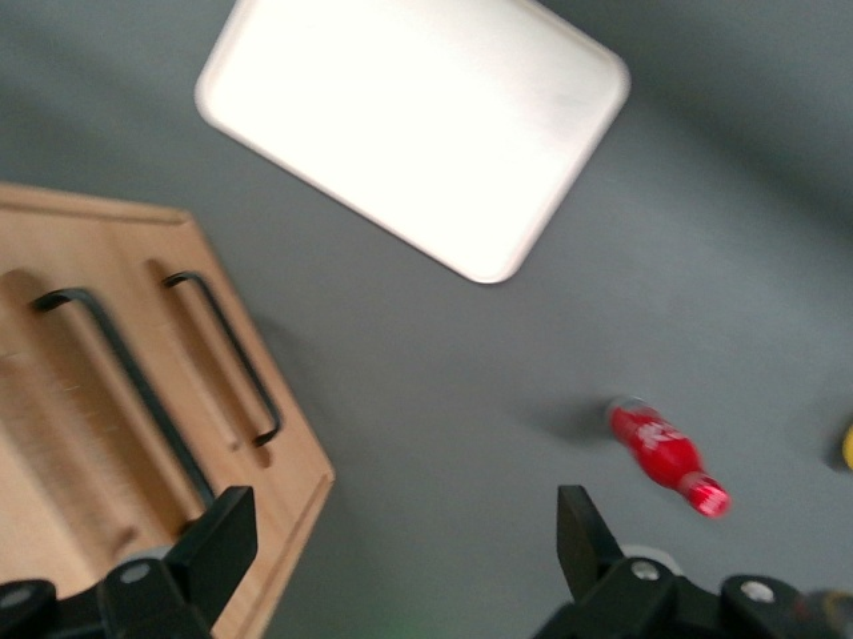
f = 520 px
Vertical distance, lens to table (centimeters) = 56.8
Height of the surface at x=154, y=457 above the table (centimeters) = 25.8
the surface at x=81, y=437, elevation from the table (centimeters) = 29.8
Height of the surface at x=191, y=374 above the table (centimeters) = 15.9
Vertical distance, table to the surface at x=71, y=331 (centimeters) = 26.1
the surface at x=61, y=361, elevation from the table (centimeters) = 28.0
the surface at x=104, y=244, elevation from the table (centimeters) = 17.2
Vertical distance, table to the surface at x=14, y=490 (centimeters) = 34.4
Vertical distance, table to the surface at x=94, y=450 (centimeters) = 29.6
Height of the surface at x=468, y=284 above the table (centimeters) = 0.0
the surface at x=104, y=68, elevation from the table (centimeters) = 0.0
